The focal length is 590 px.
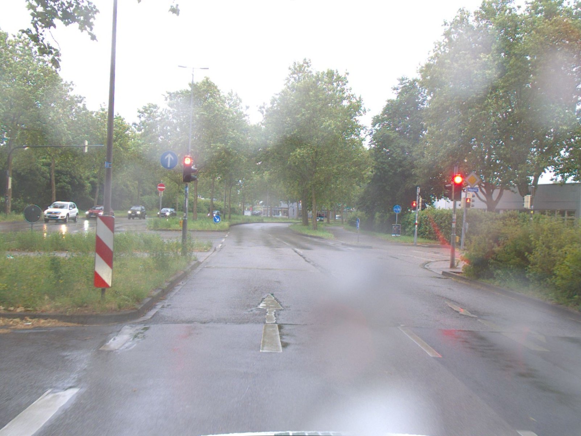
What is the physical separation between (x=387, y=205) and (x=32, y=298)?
50172 millimetres

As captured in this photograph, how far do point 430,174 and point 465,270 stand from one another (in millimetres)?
37909

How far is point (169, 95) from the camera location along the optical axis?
2160 inches

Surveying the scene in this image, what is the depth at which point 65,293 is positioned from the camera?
913 cm

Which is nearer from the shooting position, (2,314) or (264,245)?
(2,314)

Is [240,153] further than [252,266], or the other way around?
[240,153]

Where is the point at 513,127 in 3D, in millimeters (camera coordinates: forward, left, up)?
(43067, -16376, 6357)

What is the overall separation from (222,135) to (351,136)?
487 inches

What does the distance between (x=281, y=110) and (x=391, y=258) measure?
29.6 m

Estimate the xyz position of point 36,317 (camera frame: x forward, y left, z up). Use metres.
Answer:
(8.09, 3.50, -1.31)

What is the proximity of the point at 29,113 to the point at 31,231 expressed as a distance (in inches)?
1088

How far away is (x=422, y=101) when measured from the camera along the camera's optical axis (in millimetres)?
59056

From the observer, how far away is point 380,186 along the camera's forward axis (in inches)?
2267

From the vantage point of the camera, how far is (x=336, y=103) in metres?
56.2

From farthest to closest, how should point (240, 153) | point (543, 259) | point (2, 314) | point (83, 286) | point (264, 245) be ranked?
point (240, 153)
point (264, 245)
point (543, 259)
point (83, 286)
point (2, 314)

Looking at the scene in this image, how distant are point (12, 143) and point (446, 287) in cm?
4156

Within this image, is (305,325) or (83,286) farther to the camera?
(83,286)

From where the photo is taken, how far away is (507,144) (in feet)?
166

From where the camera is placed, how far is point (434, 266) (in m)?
21.1

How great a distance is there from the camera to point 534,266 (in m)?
13.0

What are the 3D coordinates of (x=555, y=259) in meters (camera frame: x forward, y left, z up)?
(13.07, -5.91, -0.89)

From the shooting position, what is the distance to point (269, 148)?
55.4 metres

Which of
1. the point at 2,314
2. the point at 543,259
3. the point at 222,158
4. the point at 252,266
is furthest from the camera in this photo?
the point at 222,158
